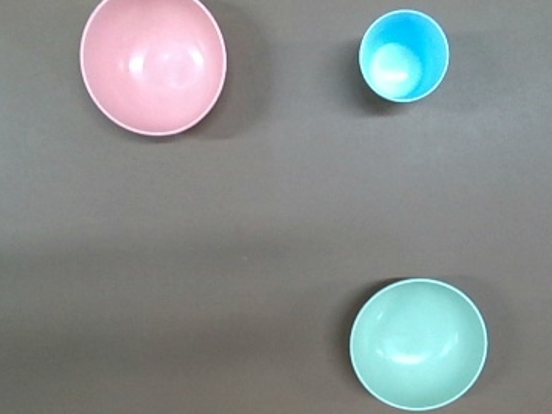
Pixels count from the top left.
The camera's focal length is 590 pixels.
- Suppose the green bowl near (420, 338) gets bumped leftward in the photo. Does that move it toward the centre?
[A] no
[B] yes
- [B] yes
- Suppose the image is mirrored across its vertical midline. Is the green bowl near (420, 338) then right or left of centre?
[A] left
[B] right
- [A] left
